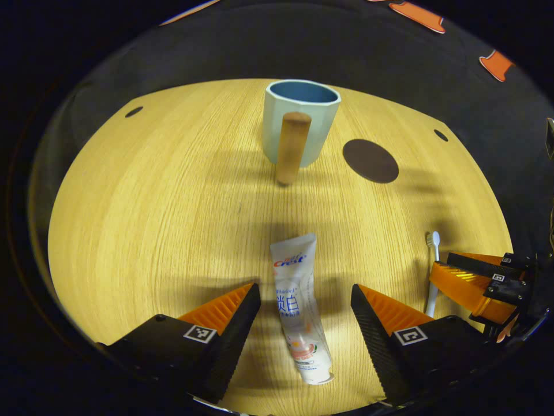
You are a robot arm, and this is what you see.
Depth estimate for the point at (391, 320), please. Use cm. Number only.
7.5
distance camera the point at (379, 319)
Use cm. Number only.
8.0
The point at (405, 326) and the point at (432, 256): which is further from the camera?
point at (432, 256)
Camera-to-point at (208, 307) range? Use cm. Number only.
10.6
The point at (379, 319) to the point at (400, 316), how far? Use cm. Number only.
1.4
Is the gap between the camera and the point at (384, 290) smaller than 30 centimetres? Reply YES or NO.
YES
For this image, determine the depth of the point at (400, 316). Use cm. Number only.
7.5
